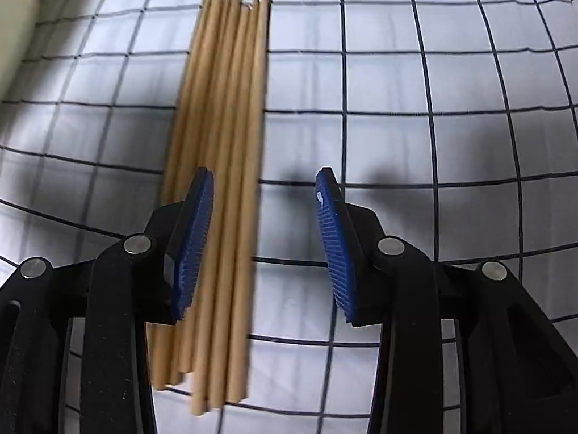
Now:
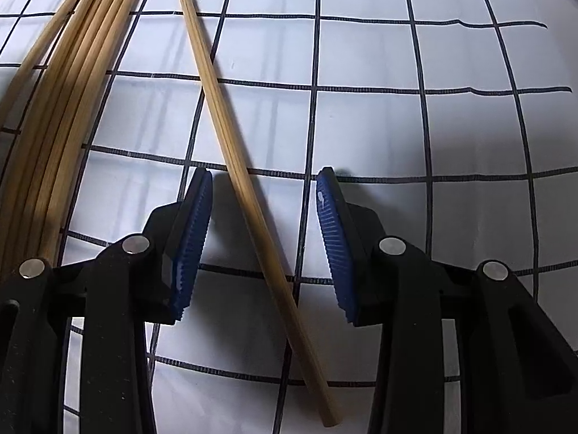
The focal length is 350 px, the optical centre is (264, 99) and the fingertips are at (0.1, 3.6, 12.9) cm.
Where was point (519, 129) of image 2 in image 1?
[575, 136]
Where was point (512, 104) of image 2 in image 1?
[570, 116]
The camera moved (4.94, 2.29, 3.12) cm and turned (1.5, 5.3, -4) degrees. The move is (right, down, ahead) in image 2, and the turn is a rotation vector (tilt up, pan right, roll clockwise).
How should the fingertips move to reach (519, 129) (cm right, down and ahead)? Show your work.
Match in image 1: (575, 136)
Lens distortion: too large to triangulate
Estimated depth ≈ 11.8 cm
Right of the camera ≈ 10.8 cm
Down from the camera ≈ 1.3 cm
Offset = (right, down, depth) - fingertips = (10.8, 1.3, 11.8) - (0.1, 3.6, 12.9) = (10.7, -2.3, -1.1) cm
Would the fingertips close on that exact spot? no
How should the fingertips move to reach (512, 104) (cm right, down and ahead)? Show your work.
Match in image 1: (570, 116)
Lens distortion: too large to triangulate
Estimated depth ≈ 12.4 cm
Right of the camera ≈ 10.8 cm
Down from the camera ≈ 0.2 cm
Offset = (right, down, depth) - fingertips = (10.8, 0.2, 12.4) - (0.1, 3.6, 12.9) = (10.7, -3.4, -0.5) cm
Would the fingertips close on that exact spot? no
